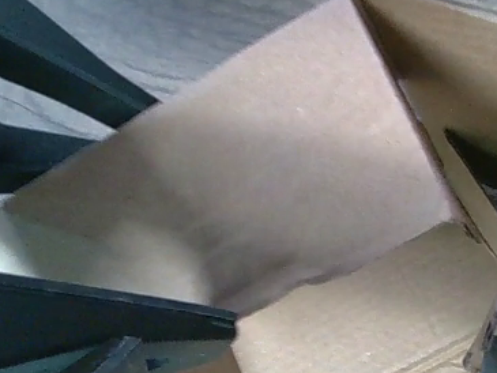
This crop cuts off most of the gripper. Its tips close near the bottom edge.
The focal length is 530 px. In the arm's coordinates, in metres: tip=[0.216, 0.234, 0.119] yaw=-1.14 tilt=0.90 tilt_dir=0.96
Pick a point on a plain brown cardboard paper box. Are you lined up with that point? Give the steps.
Plain brown cardboard paper box: at (305, 165)
Spot straight below the gripper: (479, 359)
Error right in the picture ~ -0.004 m
Error up in the picture ~ 0.041 m
Picture right, in the arm's axes = (cos(yaw), sin(yaw)) = (cos(-1.14), sin(-1.14)) = (0.418, -0.909)
Picture up, in the arm's axes = (-sin(yaw), cos(yaw)) = (0.909, 0.418)
Move = error right * picture right + error up * picture up = -0.004 * (0.418, -0.909) + 0.041 * (0.909, 0.418) = (0.036, 0.021) m
Goal = tip + move = (0.216, 0.234) + (0.036, 0.021) = (0.252, 0.255) m
Length of the move = sqrt(0.036**2 + 0.021**2) = 0.042 m
Lined up (within 0.02 m)? 0.042 >= 0.02, so no
